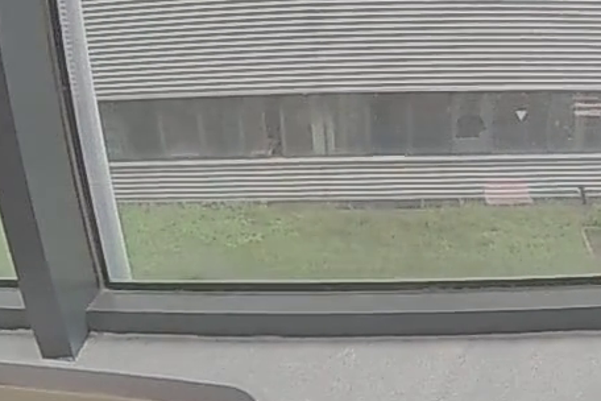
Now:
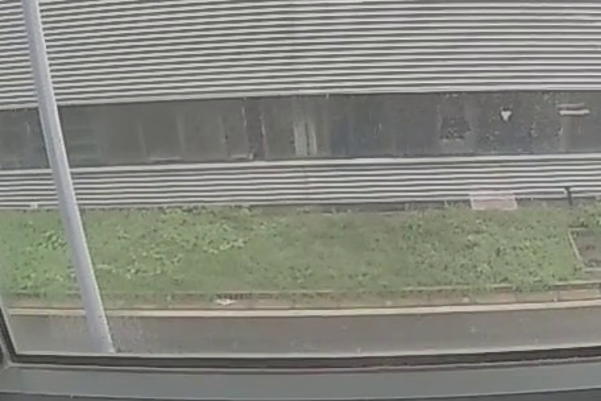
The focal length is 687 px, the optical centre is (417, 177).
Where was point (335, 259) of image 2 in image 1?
[390, 196]
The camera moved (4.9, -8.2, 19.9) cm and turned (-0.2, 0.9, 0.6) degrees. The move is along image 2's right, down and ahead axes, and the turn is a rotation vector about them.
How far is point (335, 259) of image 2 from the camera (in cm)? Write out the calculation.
In image 1: (390, 196)
Lens distortion: small
With the camera's turn undone = (390, 196) rotated by (0.2, -0.9, -0.6) degrees = (379, 194)
Parallax in y = 194 - 259 = -65 px
Pixels from centre = 194 - 177 = 17 px
Depth = (focal length · move down - pixels from centre · move ahead) / parallax = (687 · (-8.2) - 17 · 19.9) / (-65) = (-5633.4 - 338.3) / (-65) = -5971.7 / (-65) = 91.9 cm
